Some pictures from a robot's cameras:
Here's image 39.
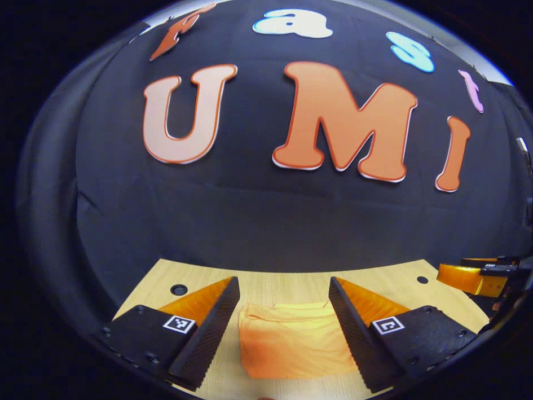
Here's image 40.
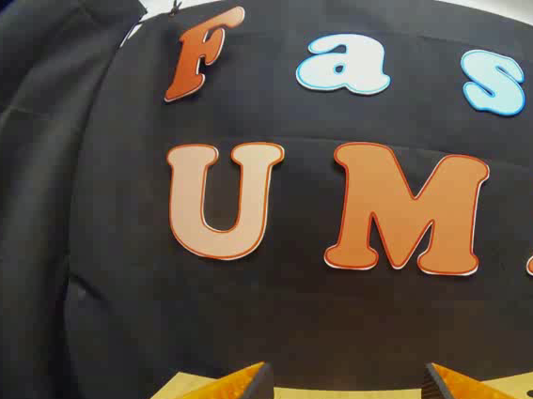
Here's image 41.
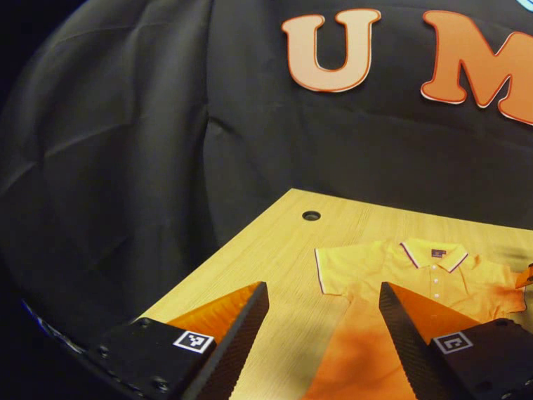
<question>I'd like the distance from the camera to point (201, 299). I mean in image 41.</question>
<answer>13.9 in</answer>
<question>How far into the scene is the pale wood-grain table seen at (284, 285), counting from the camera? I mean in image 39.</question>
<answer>19.3 in</answer>
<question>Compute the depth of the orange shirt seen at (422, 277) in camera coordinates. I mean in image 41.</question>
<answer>12.5 in</answer>
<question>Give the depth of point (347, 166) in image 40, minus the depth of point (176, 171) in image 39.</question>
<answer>6.0 in</answer>
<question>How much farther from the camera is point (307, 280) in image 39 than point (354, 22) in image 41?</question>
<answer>7.4 in</answer>
